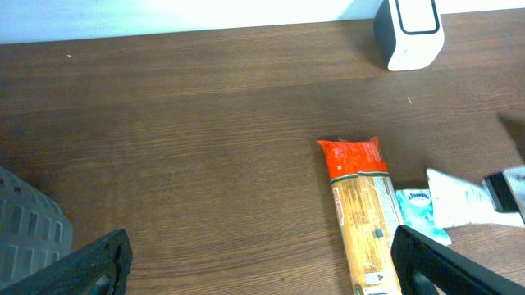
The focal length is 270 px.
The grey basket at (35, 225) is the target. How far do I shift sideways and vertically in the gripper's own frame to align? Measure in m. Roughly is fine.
You'd move 0.22 meters to the left and 0.10 meters down.

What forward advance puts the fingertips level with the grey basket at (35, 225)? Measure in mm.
121 millimeters along the approach axis.

